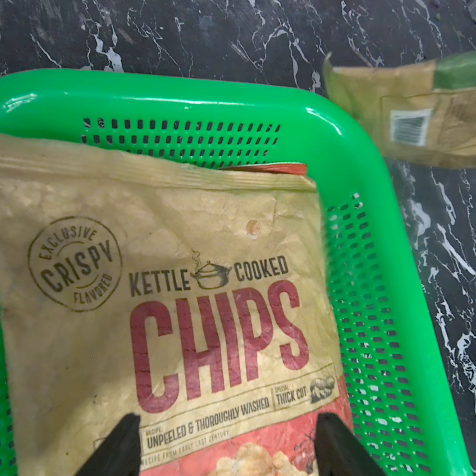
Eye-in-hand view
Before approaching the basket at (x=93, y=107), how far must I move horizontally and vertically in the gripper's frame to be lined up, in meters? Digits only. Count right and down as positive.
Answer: [-0.076, -0.082]
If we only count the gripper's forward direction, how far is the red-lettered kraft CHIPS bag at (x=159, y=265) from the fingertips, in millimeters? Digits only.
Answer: 89
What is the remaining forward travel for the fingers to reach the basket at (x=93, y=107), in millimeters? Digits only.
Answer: 121
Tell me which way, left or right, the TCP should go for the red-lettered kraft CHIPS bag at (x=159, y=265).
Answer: left
